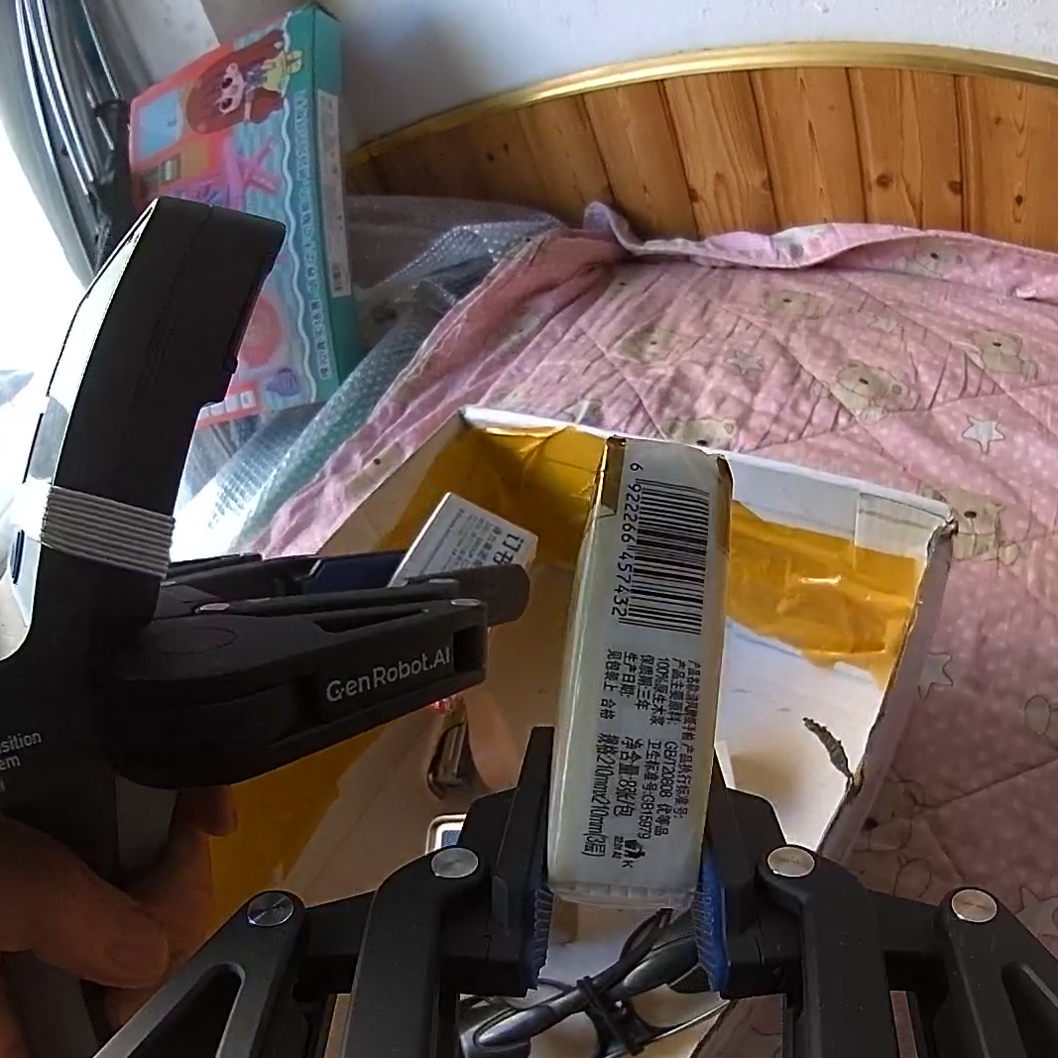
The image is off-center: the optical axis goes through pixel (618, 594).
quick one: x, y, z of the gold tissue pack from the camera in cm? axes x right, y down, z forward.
(0.5, 1.1, 8.7)
